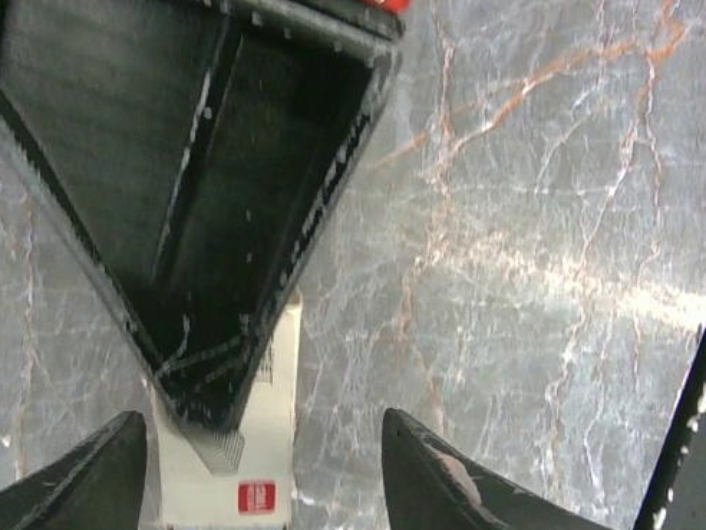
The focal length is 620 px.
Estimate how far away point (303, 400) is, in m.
0.211
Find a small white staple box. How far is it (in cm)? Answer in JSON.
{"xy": [223, 470], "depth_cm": 14.0}
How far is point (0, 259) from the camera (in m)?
0.223
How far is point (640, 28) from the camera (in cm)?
19.9
